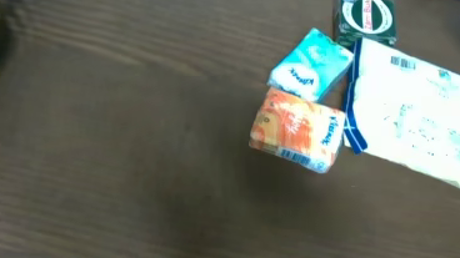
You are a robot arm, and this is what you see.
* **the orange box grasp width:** 0.073 m
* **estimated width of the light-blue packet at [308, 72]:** 0.048 m
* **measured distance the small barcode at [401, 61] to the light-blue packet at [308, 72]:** 0.092 m
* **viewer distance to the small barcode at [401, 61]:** 0.384 m
